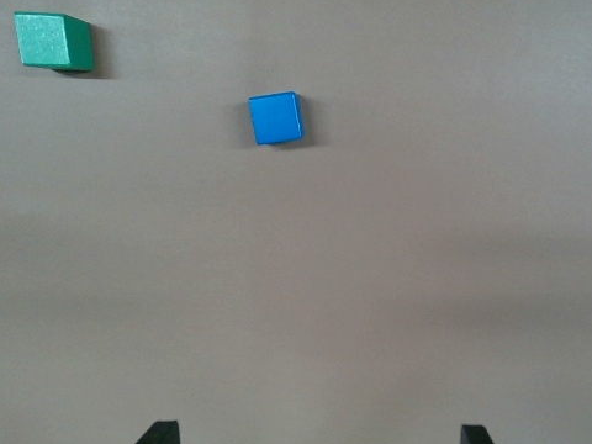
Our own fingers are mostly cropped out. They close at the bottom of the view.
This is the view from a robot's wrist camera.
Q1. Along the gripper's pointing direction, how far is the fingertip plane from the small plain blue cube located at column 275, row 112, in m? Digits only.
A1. 0.367

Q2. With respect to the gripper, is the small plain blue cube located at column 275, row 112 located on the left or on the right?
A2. left

